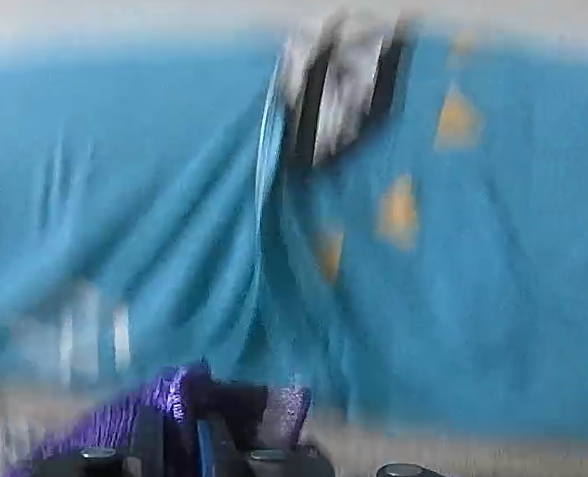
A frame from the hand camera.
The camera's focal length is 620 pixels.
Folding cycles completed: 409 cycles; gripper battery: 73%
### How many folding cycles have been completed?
409 cycles

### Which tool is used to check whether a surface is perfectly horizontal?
A spirit level

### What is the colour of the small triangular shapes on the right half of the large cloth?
Yellow-orange

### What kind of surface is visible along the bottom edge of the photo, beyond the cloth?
A pale, greyish-beige surface is visible there, although it is blurred.

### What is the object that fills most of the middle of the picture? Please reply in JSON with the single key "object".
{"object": "cloth"}

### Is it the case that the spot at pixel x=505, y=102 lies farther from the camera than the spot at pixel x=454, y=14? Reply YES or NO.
NO

